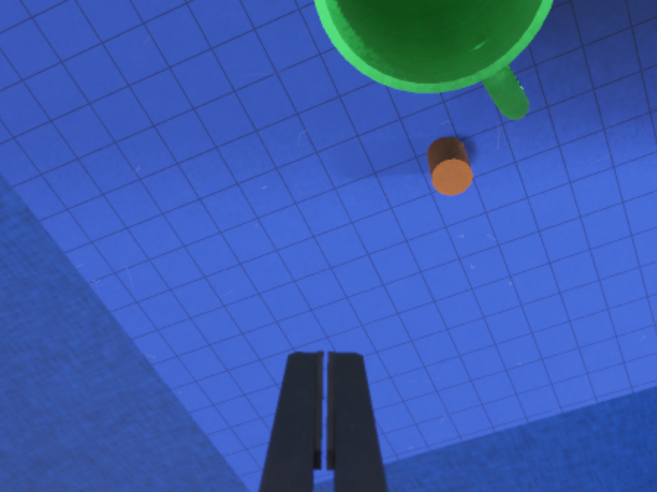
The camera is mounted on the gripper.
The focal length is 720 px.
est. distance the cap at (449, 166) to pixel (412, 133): 3 cm
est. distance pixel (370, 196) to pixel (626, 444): 157 cm
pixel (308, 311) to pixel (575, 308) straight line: 15 cm
